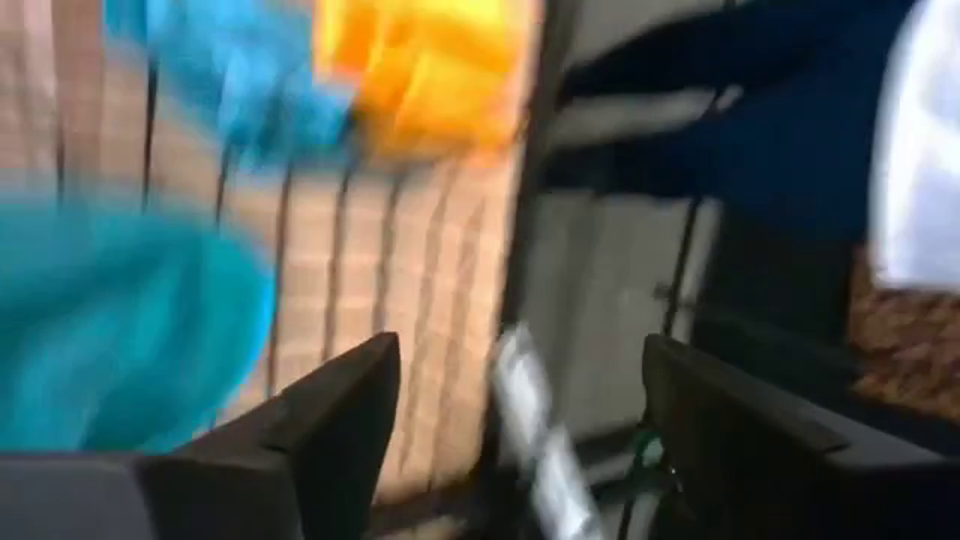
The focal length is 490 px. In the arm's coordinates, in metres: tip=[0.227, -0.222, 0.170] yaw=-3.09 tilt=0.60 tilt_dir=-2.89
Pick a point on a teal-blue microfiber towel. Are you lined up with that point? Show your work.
Teal-blue microfiber towel: at (138, 291)
Where the gripper would land if lowered straight down: (309, 243)
Gap right in the picture ≈ -0.078 m
Gap up in the picture ≈ -0.012 m
Picture right, in the arm's axes = (cos(yaw), sin(yaw)) = (cos(-3.09), sin(-3.09)) = (-0.999, -0.052)
Picture up, in the arm's axes = (-sin(yaw), cos(yaw)) = (0.052, -0.999)
Move = gap right · picture right + gap up · picture up = -0.078 · (-0.999, -0.052) + (-0.012) · (0.052, -0.999) = (0.077, 0.016) m
Target = tip + move = (0.227, -0.222) + (0.077, 0.016) = (0.304, -0.206) m
Distance to move = √(0.077² + 0.016²) = 0.079 m
Lined up (within 0.02 m)? 0.079 ≥ 0.02, so no
